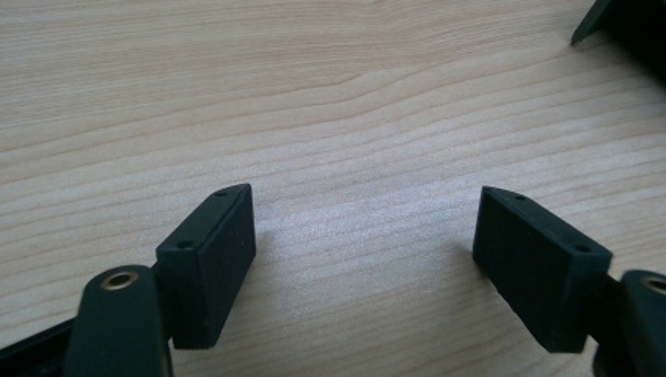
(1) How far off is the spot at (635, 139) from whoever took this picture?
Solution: The spot at (635, 139) sits about 0.134 m away.
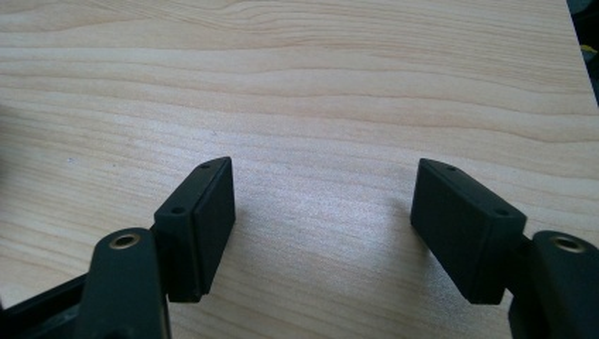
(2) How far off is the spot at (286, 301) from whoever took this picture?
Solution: The spot at (286, 301) sits about 0.093 m away.
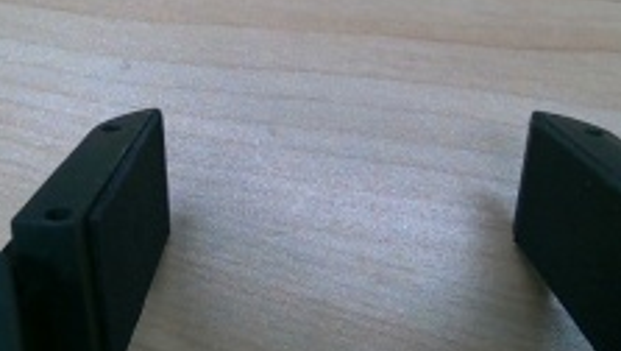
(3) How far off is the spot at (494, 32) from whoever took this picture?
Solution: The spot at (494, 32) sits about 0.127 m away.
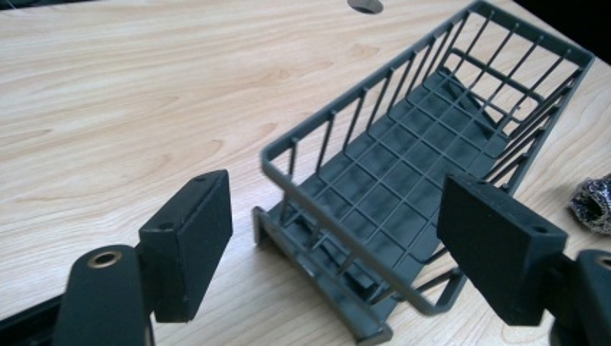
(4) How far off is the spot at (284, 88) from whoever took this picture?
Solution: The spot at (284, 88) sits about 0.306 m away.
